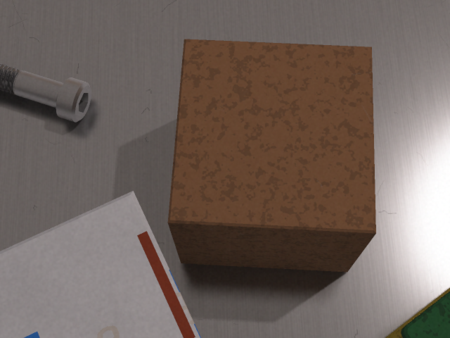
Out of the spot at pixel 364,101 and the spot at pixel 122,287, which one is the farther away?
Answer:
The spot at pixel 364,101
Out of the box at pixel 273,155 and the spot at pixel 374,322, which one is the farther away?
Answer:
The spot at pixel 374,322
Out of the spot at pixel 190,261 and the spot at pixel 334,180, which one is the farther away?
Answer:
The spot at pixel 190,261
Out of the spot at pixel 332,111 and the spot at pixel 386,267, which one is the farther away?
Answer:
The spot at pixel 386,267
